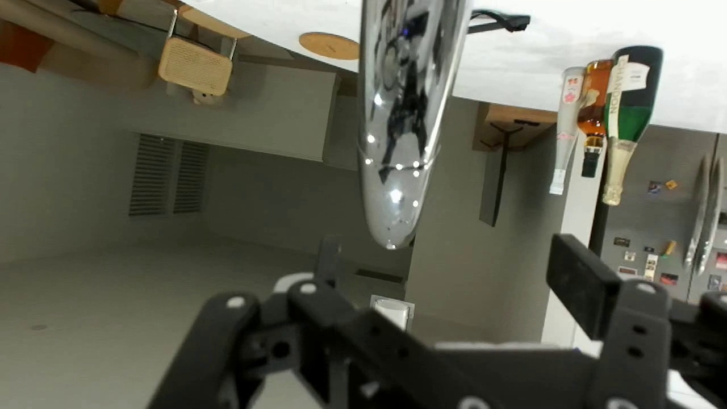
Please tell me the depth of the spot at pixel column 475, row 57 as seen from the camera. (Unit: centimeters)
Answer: The camera is 111.1cm from the spot at pixel column 475, row 57.
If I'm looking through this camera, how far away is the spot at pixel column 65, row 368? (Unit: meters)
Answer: It's about 2.911m away.
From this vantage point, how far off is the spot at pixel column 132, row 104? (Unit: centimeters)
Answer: It's roughly 595.8cm from the lens.
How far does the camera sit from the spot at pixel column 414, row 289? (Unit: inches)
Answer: It's 216.5in away.
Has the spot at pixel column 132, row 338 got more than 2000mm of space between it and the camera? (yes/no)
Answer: Yes
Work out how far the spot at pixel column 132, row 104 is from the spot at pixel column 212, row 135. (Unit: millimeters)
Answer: ~1229mm
